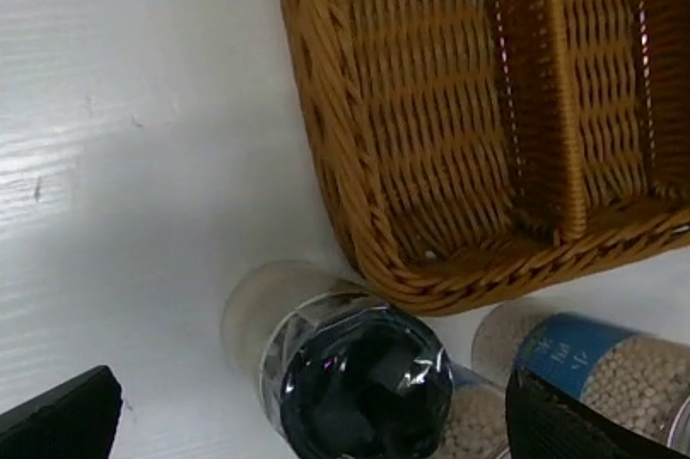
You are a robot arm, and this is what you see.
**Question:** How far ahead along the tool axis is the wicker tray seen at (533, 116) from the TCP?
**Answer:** 179mm.

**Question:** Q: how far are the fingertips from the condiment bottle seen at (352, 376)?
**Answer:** Estimated at 64mm.

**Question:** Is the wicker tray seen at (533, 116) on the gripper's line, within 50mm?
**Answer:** No.

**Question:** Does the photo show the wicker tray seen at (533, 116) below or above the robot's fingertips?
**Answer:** In the photo, the wicker tray seen at (533, 116) is above the robot's fingertips.

